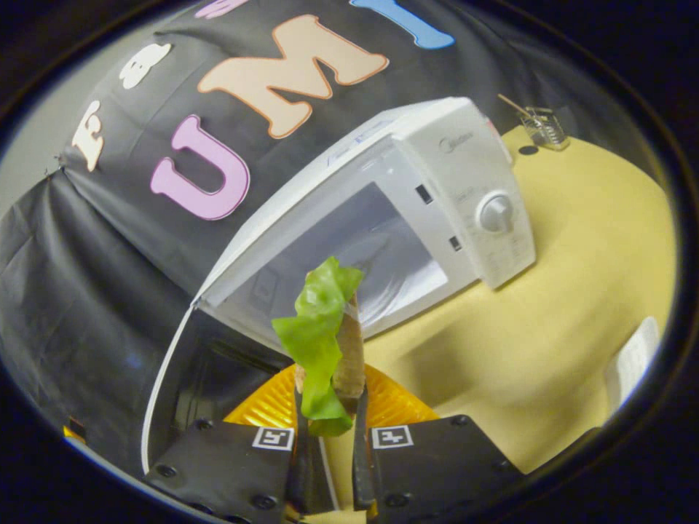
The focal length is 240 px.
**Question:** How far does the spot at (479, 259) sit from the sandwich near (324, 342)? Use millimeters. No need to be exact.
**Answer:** approx 210 millimetres

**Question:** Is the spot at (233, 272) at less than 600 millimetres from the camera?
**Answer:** yes

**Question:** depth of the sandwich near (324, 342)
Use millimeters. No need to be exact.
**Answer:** I'd estimate 101 millimetres.

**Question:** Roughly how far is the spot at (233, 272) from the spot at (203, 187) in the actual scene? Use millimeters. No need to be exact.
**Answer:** It's about 419 millimetres.

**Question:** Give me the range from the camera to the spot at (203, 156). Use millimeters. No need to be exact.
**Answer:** 430 millimetres, roughly.

